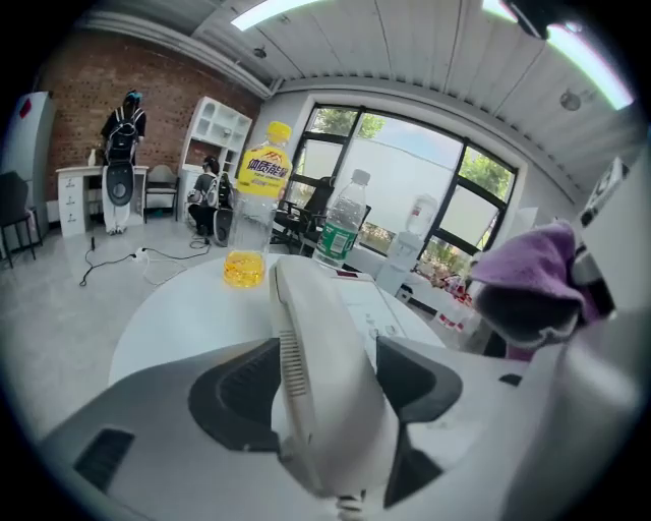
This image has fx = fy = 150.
The 3D distance between the surface at (436, 279) and the surface at (379, 162) comes to two hundred one centimetres.
Of the pair the surface at (428, 298) and the surface at (330, 259), the one farther out is the surface at (428, 298).
The surface at (379, 162) appears at a camera distance of two hundred thirteen centimetres.
The surface at (357, 130) lies at roughly two hundred nine centimetres from the camera.
The surface at (453, 270) is at a depth of one hundred ninety-six centimetres.
Judging by eye, the surface at (436, 279) is one hundred ninety-four centimetres from the camera.
